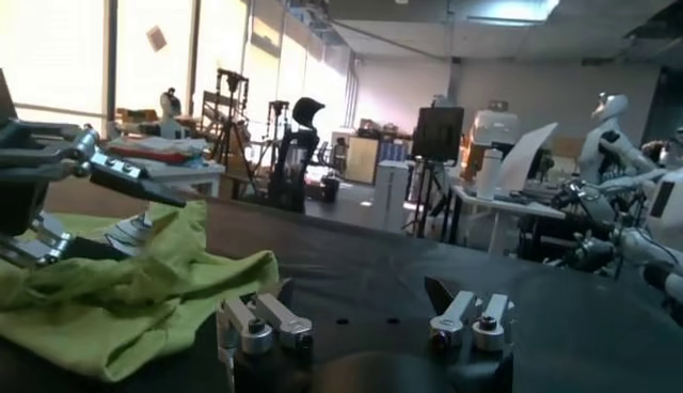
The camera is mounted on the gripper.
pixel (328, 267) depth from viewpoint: 0.46 m
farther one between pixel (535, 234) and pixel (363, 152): pixel (363, 152)
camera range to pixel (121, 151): 1.21 m
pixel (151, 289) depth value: 0.28 m
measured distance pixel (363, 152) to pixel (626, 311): 7.01 m
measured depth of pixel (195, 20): 4.86 m
